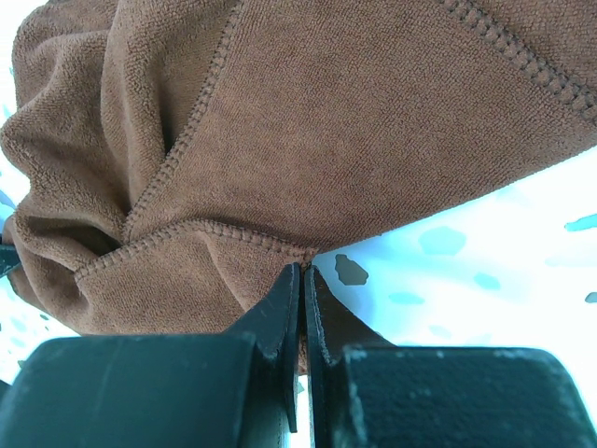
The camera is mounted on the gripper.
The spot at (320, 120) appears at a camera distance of 15.3 centimetres.
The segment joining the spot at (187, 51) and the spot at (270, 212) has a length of 7.7 centimetres.
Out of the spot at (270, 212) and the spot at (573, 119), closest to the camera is the spot at (573, 119).
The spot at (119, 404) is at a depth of 3.0 centimetres.
